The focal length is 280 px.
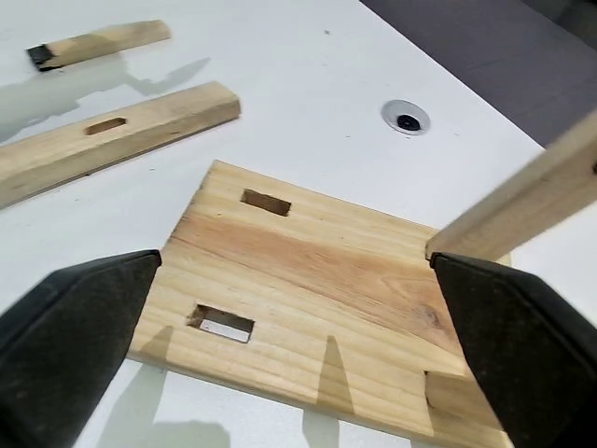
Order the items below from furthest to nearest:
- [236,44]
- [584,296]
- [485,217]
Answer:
1. [236,44]
2. [584,296]
3. [485,217]

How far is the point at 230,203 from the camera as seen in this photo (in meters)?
0.210

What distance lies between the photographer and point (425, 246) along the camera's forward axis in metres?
0.212

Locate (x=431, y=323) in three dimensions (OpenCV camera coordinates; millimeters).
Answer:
(88, 54, 186)

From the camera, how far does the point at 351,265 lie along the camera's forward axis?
0.650ft

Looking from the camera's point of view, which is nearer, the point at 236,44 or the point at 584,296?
the point at 584,296

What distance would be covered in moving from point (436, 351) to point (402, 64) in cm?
39.9

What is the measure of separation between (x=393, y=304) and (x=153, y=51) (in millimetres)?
372

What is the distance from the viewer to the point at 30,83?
26.9 cm

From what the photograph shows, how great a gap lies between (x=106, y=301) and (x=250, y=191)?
157mm

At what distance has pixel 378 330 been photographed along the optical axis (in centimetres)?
17.8

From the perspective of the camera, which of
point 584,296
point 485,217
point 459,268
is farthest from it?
point 584,296

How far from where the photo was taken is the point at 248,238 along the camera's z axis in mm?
196

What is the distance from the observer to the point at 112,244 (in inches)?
8.05

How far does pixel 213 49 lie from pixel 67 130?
0.210 m

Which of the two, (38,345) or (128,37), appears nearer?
(38,345)

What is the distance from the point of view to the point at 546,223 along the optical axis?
14.3cm

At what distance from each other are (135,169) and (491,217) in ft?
0.857

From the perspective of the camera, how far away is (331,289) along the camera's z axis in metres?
0.186

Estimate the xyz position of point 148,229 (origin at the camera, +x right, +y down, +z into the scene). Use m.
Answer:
(-0.113, -0.009, 0.215)

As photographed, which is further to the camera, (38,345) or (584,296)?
(584,296)

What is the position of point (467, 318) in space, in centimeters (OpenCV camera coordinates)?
(4.8, 2.2, 8.0)

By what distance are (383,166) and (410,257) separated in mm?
127
